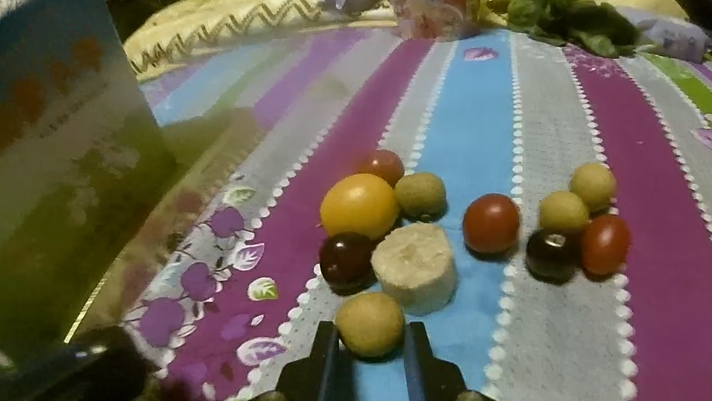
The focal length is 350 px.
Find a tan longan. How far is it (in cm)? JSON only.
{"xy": [370, 324], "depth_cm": 11.9}
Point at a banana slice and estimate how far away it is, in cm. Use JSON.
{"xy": [416, 269], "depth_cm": 13.3}
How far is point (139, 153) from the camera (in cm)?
17.9
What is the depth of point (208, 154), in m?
0.211
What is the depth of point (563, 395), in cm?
10.2
